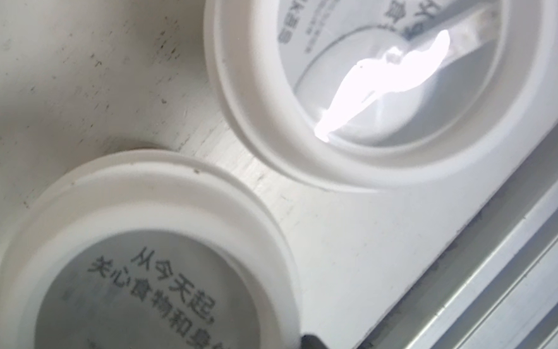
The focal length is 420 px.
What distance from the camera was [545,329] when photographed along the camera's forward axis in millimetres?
234

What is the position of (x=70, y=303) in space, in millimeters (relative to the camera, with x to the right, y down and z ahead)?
(-43, 26, 84)

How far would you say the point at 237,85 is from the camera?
9.1 centimetres

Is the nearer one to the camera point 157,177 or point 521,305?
point 157,177

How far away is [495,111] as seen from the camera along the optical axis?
0.347ft

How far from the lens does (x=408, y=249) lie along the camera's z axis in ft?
0.671

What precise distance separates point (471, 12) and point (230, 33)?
0.053 metres

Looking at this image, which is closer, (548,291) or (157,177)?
(157,177)

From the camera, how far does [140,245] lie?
0.086 m

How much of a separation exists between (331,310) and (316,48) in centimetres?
13.0

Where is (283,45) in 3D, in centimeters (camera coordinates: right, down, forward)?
(0.1, -2.5, 9.2)

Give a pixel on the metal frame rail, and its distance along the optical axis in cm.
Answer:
(536, 298), 22.9 cm

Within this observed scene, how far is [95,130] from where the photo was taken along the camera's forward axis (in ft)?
0.488

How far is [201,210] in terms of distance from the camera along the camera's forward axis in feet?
0.275

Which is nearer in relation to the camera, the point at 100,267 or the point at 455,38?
the point at 100,267

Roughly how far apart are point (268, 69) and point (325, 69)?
1.7 cm

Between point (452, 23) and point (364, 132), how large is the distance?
0.030m

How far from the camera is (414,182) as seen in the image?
0.105 meters
